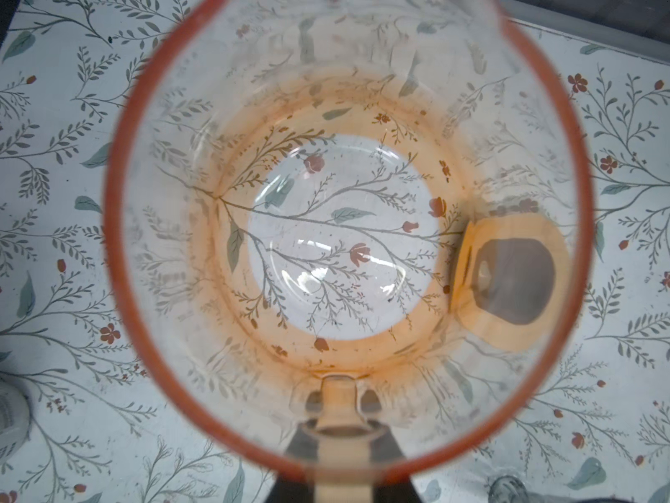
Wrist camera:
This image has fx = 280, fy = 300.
1. Compute the depth of the spot at pixel x=632, y=335 in camera coordinates. Reply in plain English.
Depth: 0.24 metres.
2. How far apart are the spot at pixel x=145, y=441 and the spot at pixel x=260, y=475 in real space, point to point? Reply in plain English.
My estimate is 0.09 metres.
3. Measure the spot at pixel x=23, y=225 to the spot at pixel x=459, y=260, straight line. Reply in plain English.
Around 0.35 metres, point to point.
